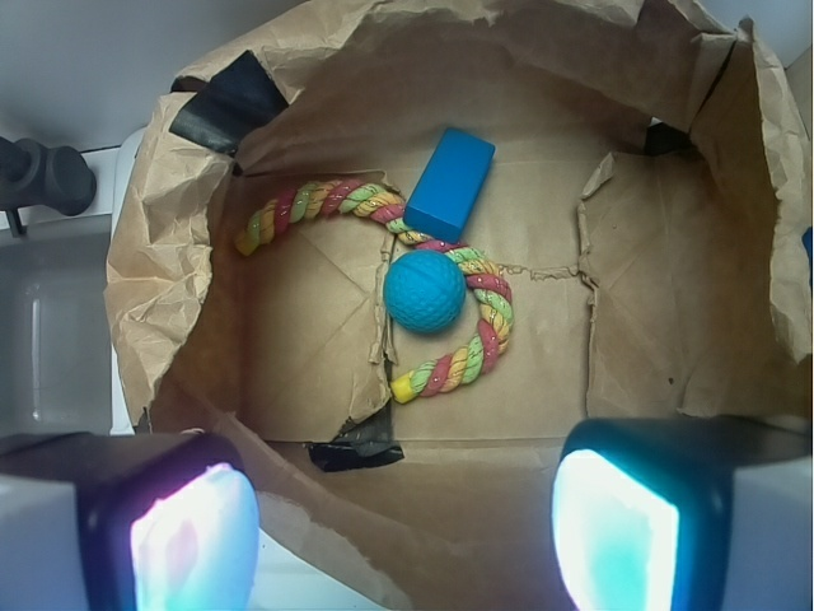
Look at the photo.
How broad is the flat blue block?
3.0 cm
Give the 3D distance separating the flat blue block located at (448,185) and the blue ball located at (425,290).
5.9 cm
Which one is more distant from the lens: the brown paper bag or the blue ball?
The brown paper bag
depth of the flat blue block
21.1 cm
